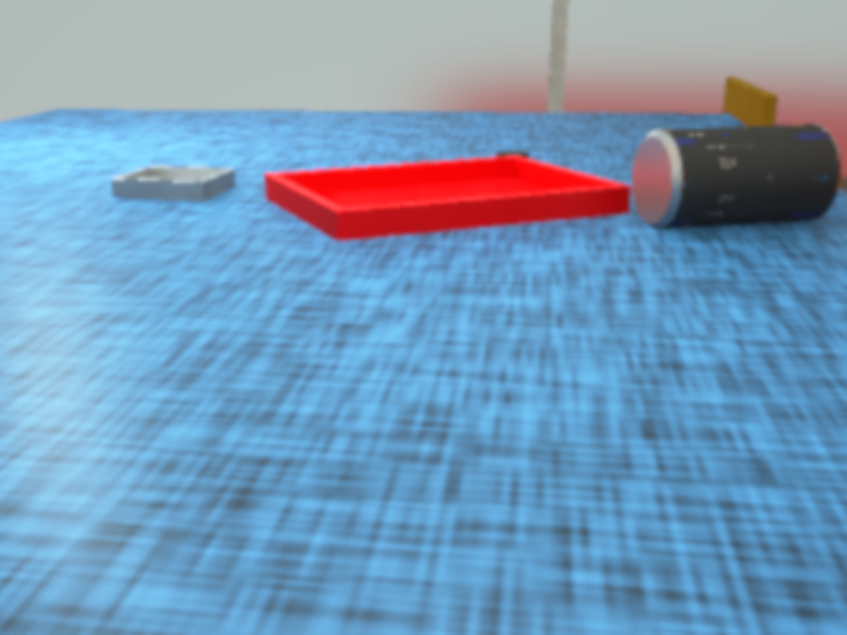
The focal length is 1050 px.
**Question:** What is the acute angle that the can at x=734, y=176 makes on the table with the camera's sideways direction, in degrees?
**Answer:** 15 deg.

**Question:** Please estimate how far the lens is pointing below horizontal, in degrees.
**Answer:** 17 deg.

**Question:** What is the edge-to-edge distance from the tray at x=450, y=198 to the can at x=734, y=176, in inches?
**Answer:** 0.8 inches.

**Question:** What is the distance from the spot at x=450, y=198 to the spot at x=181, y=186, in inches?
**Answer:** 8.4 inches.

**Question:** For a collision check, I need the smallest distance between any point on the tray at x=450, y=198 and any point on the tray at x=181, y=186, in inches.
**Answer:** 1.7 inches.

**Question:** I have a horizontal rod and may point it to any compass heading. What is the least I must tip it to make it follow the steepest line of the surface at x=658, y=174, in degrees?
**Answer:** 90 deg.

